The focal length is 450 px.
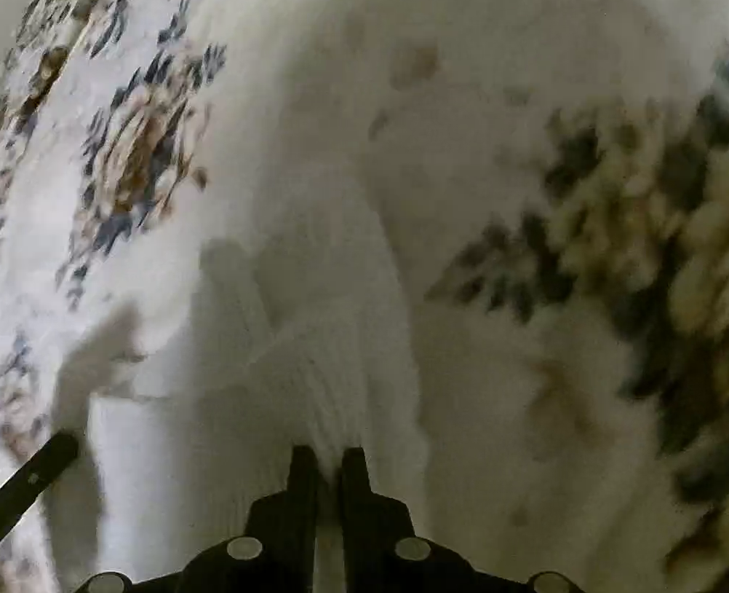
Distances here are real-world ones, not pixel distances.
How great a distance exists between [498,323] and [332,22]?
0.17m

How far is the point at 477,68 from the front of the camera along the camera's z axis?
0.15 m

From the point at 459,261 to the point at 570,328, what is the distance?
1.70 inches

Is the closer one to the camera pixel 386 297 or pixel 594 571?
pixel 594 571

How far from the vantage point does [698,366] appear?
0.10 metres

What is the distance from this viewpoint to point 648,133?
0.391 feet

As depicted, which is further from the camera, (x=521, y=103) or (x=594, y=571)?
(x=521, y=103)

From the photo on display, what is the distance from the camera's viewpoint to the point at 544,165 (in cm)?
13.8

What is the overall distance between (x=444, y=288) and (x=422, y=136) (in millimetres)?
59

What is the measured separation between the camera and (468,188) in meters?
0.15

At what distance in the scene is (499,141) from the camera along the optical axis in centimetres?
14.7

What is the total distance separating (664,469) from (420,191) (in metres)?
0.12

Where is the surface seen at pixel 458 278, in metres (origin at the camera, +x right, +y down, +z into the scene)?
(0.031, -0.006, 0.148)

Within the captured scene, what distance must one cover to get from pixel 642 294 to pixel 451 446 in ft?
0.25

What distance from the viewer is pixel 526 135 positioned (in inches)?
5.60

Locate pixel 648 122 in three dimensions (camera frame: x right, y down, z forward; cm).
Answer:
(9.5, -6.0, 11.9)

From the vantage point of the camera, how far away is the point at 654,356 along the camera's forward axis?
4.39 inches

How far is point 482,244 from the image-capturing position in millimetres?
145

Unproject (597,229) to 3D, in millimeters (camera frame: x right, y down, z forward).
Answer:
(73, -22, 126)

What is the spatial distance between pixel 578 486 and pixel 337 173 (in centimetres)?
14.4

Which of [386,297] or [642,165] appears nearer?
[642,165]
